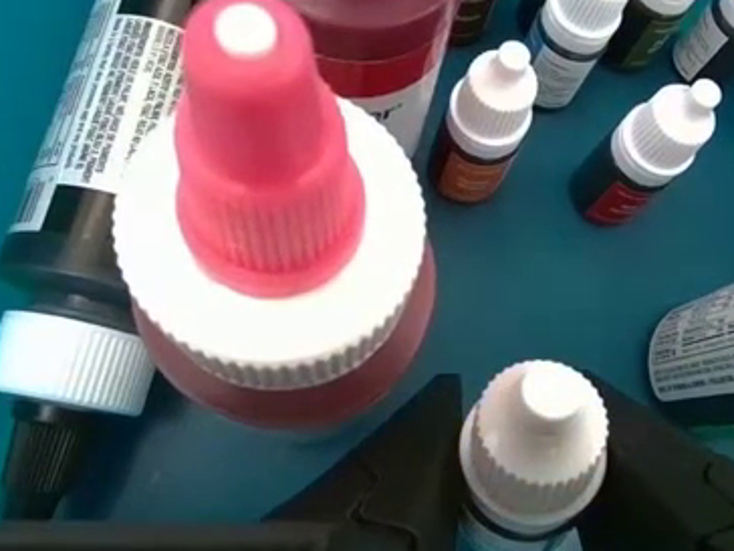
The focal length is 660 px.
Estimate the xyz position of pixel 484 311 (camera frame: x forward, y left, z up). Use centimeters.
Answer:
(15.3, -2.8, -0.9)

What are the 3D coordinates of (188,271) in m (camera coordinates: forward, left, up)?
(0.067, 0.017, 0.000)

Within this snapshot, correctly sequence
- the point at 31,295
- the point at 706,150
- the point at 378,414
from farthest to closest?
the point at 706,150
the point at 378,414
the point at 31,295

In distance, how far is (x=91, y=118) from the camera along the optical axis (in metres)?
0.119

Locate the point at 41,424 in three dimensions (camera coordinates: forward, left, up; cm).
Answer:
(11.7, 5.4, -2.5)

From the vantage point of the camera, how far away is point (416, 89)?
11.3 cm

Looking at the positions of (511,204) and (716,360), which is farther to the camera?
(511,204)

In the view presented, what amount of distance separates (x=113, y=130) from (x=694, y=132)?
4.26 inches

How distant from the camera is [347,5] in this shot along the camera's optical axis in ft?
0.296

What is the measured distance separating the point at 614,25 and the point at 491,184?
4.5 cm

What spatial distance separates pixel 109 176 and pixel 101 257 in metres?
0.014

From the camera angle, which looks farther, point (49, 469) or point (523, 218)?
point (523, 218)

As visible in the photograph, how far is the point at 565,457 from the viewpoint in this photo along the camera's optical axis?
0.227ft

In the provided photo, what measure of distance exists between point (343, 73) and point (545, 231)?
7.9 centimetres

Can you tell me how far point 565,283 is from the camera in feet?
0.514

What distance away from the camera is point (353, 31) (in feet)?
0.303

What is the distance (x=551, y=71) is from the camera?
0.155 meters

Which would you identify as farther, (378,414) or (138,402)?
(378,414)

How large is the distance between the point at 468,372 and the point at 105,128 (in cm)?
8.8

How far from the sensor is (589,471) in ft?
0.234

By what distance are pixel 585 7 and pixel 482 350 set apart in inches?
3.11

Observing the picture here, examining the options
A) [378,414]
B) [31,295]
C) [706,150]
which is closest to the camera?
[31,295]

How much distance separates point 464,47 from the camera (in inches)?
6.90
